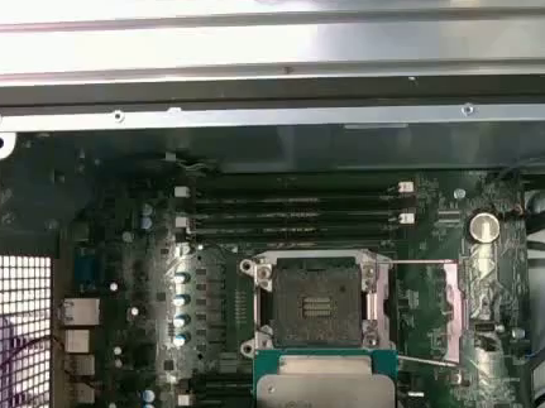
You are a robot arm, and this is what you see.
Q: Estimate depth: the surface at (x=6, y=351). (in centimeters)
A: 26.2cm
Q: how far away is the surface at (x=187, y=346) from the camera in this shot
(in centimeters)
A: 33.7cm
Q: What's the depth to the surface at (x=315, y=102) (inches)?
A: 7.8in
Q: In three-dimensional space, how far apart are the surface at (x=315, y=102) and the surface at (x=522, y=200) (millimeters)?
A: 207mm
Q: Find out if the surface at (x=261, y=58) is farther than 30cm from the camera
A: yes
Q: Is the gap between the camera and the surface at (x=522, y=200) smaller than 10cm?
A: no
